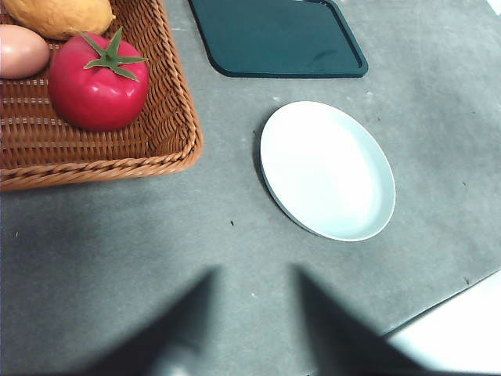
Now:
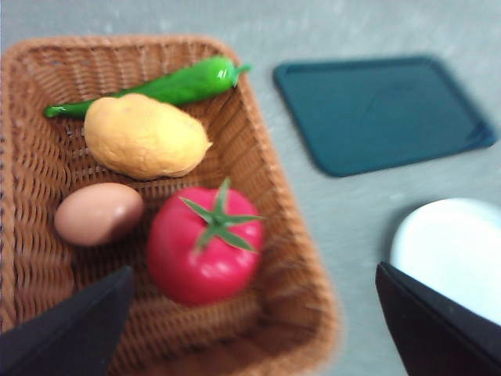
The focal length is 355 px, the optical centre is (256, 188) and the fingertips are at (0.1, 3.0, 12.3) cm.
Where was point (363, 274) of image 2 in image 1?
[240, 146]
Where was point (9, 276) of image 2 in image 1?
out of view
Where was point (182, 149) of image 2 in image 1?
[87, 9]
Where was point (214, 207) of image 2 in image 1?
[108, 48]
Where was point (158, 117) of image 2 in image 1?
out of view
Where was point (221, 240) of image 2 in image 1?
[112, 71]
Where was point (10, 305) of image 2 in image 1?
out of view
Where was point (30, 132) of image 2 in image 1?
out of view
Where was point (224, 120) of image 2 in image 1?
[131, 4]
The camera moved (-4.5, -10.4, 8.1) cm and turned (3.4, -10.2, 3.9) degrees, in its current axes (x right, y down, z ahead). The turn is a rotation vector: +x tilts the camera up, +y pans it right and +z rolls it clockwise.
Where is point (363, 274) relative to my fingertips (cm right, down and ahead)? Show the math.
Same point in image 1: (240, 146)
Lens distortion: small
Corrected for the turn = (240, 146) rotated by (-3.4, 10.2, -3.9) degrees = (301, 166)
Shift in y = 166 - 274 = -108 px
Pixels from centre = 166 - 188 = -22 px
Depth = (focal length * move down - pixels from centre * move ahead) / shift = (355 * (-10.4) - (-22) * 8.1) / (-108) = (-3692 - (-178.2)) / (-108) = -3513.8 / (-108) = 32.5 cm
Right of the camera = (x - centre x) * depth / focal length = (363 - 256) * 32.5 / 355 = 9.8 cm
Down from the camera = (y - centre y) * depth / focal length = (274 - 188) * 32.5 / 355 = 7.9 cm
Offset = (right, down, depth) - fingertips = (9.8, 7.9, 32.5) - (0.1, 3.0, 12.3) = (9.7, 4.9, 20.2) cm
Between the fingers? no
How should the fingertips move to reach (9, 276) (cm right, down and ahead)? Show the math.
Same point in image 1: out of view, so can't triangulate
Depth ~ 20.4 cm
Right of the camera = (x - centre x) * depth / focal length = (9 - 256) * 20.4 / 355 = -14.2 cm
Down from the camera = (y - centre y) * depth / focal length = (276 - 188) * 20.4 / 355 = 5.1 cm
Offset = (right, down, depth) - fingertips = (-14.2, 5.1, 20.4) - (0.1, 3.0, 12.3) = (-14.3, 2.1, 8.1) cm
Between the fingers? no
